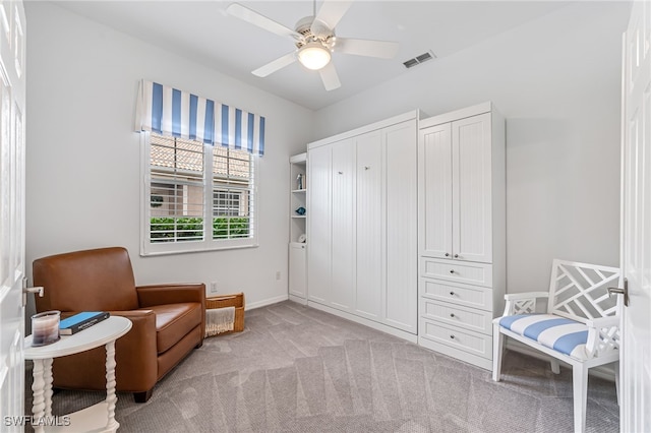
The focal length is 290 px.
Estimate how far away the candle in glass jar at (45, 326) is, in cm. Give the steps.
Edge pixels: (46, 311), (46, 345)
Physical span: about 16.4 cm
Span in the image = 345 - 311 = 34 px
Distance from the camera = focal length * physical span / span in the image = 290 * 16.4 / 34 = 139.9 cm
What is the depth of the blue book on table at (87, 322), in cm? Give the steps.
Edge pixels: (59, 332), (109, 313)
Physical span: about 29.4 cm
Span in the image = sqrt((109 - 59)^2 + (332 - 313)^2) = 53 px
Distance from the camera = focal length * physical span / span in the image = 290 * 29.4 / 53 = 160.9 cm
